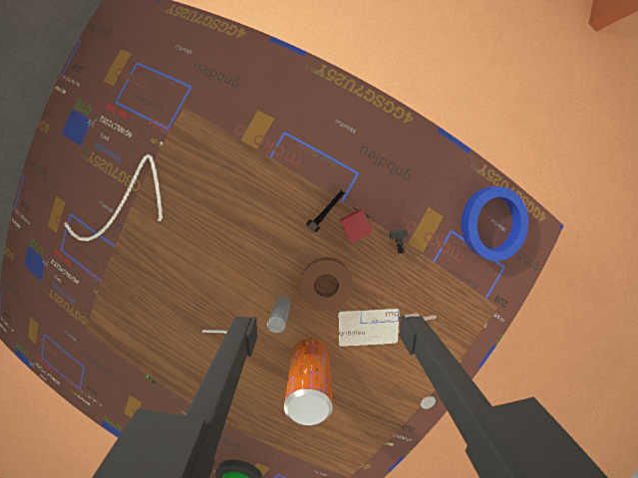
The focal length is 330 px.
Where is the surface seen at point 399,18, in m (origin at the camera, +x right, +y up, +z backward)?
(0.350, 0.949, -1.148)

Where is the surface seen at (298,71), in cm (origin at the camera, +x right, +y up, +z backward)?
(-2.6, 22.4, -39.4)

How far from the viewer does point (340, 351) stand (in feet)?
1.480

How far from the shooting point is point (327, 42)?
116.8cm

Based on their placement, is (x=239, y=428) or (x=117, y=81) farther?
(x=239, y=428)

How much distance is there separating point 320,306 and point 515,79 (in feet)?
4.733

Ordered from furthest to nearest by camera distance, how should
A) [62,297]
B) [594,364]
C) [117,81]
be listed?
[594,364] > [62,297] > [117,81]

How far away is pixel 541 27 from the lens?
113.2 centimetres

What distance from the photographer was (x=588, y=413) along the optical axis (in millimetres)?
1475

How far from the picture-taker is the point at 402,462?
1474 millimetres

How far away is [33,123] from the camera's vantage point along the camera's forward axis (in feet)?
1.258

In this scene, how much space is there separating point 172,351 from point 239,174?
29.1cm

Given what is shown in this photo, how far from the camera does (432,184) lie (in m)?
0.417

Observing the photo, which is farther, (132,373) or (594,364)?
(594,364)

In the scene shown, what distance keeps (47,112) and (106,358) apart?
44.6 cm

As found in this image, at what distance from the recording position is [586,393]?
144.4cm

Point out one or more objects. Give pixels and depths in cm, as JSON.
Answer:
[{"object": "can", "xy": [309, 383], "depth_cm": 32.9}, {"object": "bolt", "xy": [323, 214], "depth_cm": 41.0}, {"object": "cylinder", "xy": [279, 315], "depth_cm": 36.8}, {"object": "cube", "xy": [356, 225], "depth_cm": 39.4}, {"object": "card", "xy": [368, 327], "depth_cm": 44.5}]

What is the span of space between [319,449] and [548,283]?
4.670 feet
